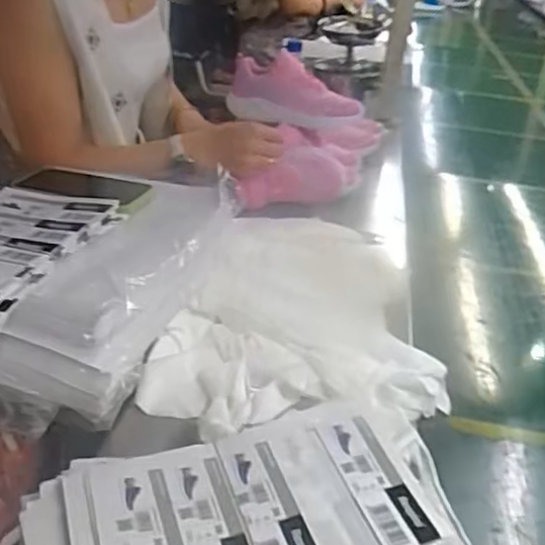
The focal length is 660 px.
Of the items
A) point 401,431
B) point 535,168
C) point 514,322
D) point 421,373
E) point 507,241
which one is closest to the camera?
point 401,431

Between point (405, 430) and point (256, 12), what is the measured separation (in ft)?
6.858

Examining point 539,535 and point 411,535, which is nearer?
point 411,535

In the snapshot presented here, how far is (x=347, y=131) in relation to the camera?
1149 mm

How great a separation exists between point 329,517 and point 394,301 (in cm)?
31.9

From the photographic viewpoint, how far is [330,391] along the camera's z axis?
2.001 feet

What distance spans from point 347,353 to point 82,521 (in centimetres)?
30.4

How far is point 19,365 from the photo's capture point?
51.0 centimetres

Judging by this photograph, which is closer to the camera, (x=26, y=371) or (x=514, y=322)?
(x=26, y=371)

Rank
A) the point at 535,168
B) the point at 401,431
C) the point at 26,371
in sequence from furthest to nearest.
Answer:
the point at 535,168
the point at 401,431
the point at 26,371

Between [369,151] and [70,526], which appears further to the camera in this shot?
[369,151]

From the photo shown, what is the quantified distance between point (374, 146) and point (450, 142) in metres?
0.341

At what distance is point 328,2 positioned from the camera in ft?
7.662

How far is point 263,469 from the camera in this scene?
1.647ft

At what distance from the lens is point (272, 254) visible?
29.90 inches

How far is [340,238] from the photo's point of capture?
836 millimetres

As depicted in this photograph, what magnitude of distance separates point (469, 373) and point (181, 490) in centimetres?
36.8

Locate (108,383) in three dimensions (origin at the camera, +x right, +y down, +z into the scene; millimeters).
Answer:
(-125, 85, 501)

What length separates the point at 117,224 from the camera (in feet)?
2.162

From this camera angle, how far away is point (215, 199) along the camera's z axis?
0.740 m

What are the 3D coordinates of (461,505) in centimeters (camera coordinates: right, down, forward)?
(16.3, 20.0, 55.9)

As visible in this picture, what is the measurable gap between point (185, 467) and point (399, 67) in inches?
46.13

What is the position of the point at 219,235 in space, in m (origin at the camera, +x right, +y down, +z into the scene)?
(-0.056, -0.040, 0.708)
